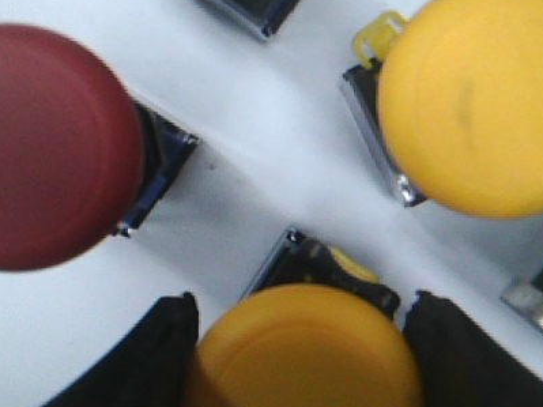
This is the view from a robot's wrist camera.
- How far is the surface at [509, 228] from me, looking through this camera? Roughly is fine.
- 18 cm.
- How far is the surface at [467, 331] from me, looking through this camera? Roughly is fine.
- 10 cm.
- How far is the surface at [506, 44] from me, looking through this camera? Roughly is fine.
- 10 cm.
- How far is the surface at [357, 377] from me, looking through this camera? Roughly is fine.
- 10 cm.
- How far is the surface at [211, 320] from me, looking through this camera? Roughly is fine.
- 18 cm.
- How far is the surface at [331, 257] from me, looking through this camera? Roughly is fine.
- 16 cm.
